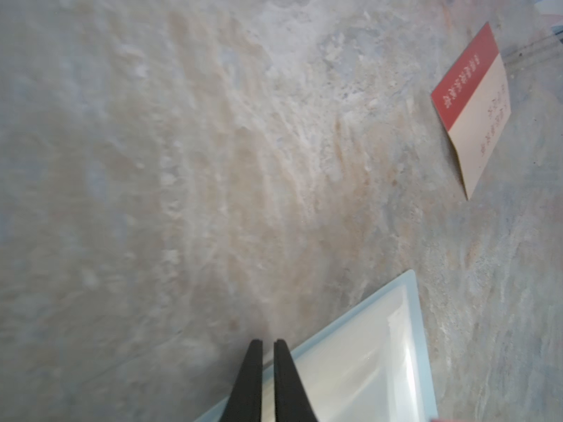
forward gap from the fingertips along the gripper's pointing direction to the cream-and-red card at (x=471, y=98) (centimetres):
16.4
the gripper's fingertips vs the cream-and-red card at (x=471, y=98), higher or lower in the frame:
lower
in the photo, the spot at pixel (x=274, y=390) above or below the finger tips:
below
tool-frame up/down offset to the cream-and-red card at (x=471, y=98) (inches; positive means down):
-3.1
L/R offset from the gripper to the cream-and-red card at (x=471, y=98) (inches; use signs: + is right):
7.0
